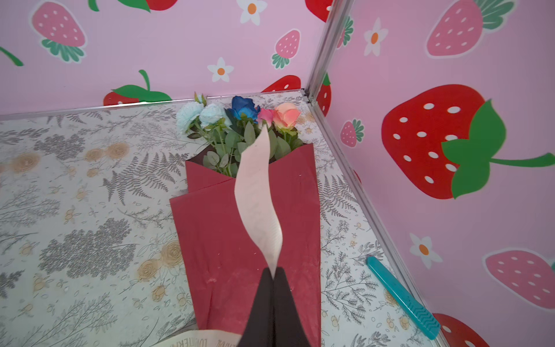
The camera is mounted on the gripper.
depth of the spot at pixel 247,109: 16.4 in
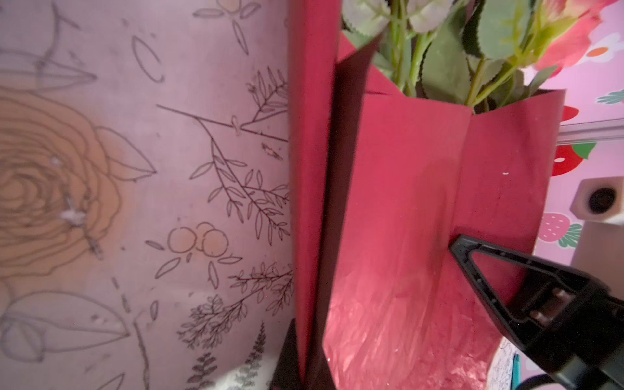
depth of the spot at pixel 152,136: 2.5 in
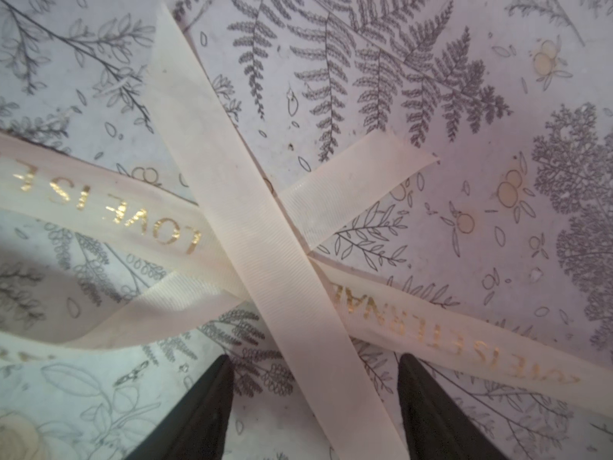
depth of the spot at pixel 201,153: 3.9 in
